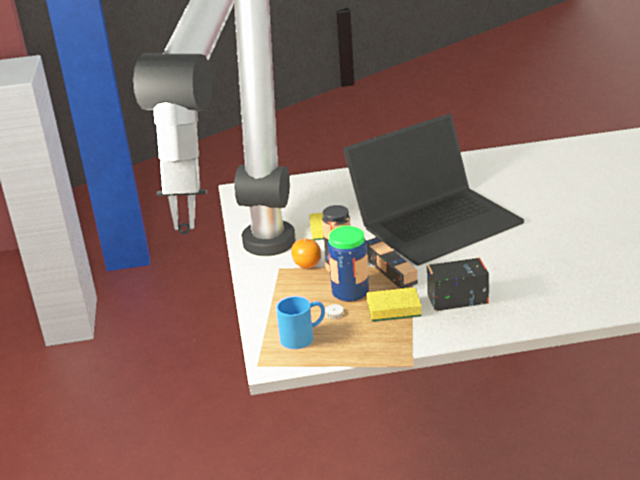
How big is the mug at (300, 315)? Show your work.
True size ≈ 10.2 cm
Edges: (299, 296), (304, 346)
Apparent size = √((304 - 299)² + (346 - 296)²) = 50 px
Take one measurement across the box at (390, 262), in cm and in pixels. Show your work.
True size ≈ 5.4 cm
Edges: (382, 273), (397, 255)
Apparent size = √((397 - 382)² + (273 - 255)²) = 23 px
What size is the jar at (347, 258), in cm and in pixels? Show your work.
True size ≈ 16.3 cm
Edges: (346, 226), (350, 301)
Apparent size = √((350 - 346)² + (301 - 226)²) = 75 px
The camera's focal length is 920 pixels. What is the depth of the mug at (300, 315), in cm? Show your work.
Distance = focal length × true size / apparent size = 920 × 10.2 / 50 = 187.7 cm
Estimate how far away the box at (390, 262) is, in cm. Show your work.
Distance = focal length × true size / apparent size = 920 × 5.4 / 23 = 216.0 cm
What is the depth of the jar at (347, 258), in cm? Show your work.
Distance = focal length × true size / apparent size = 920 × 16.3 / 75 = 199.9 cm
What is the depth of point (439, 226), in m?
2.240
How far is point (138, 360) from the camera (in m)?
3.210
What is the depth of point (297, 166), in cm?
445.5
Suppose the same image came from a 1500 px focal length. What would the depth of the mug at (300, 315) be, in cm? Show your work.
Distance = focal length × true size / apparent size = 1500 × 10.2 / 50 = 306.0 cm
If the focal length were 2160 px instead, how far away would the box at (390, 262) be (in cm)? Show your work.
Distance = focal length × true size / apparent size = 2160 × 5.4 / 23 = 507.1 cm
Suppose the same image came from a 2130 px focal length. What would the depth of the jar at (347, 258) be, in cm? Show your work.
Distance = focal length × true size / apparent size = 2130 × 16.3 / 75 = 462.9 cm
